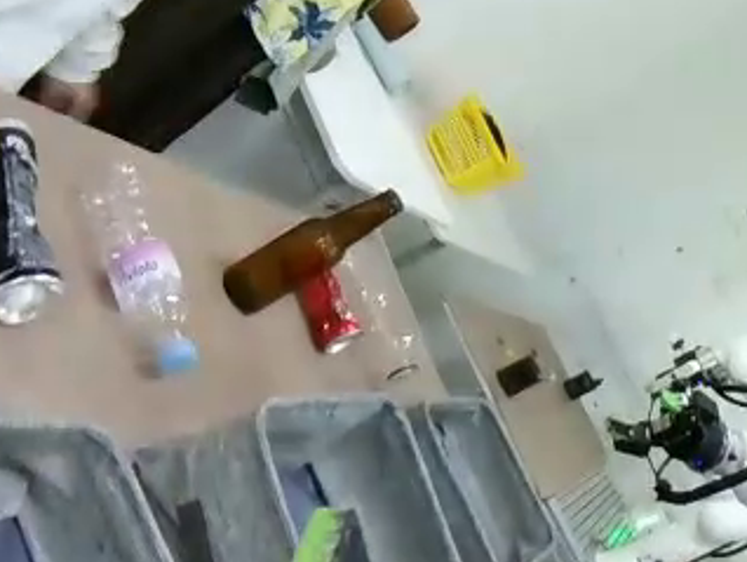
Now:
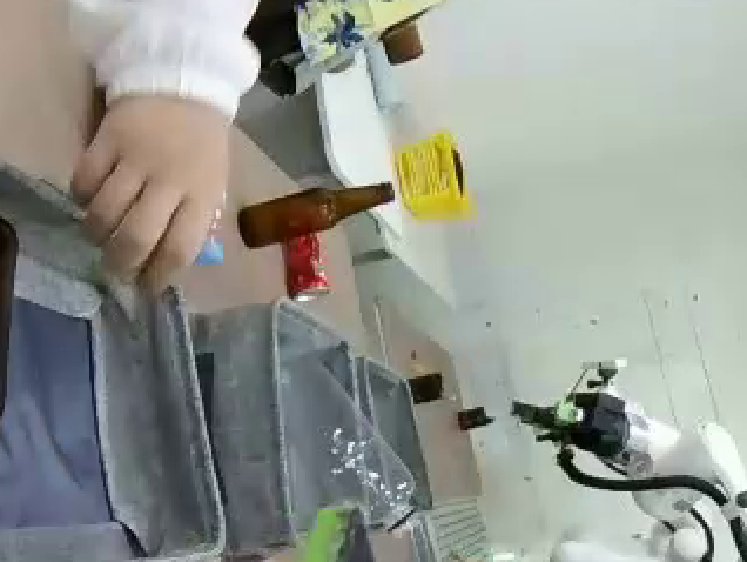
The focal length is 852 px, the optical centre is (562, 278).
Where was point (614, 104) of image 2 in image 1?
[641, 19]
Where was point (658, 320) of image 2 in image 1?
[746, 232]
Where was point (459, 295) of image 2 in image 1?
[534, 257]
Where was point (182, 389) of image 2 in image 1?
out of view
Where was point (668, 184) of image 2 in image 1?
[719, 87]
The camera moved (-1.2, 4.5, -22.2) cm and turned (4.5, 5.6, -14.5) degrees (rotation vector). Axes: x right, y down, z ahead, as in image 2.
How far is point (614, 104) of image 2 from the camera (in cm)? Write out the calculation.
Match in image 1: (641, 19)
Lens distortion: too large to triangulate
Estimated depth: about 332.4 cm
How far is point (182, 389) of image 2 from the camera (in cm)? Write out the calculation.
Match in image 1: out of view, so can't triangulate
Estimated depth: about 59.5 cm
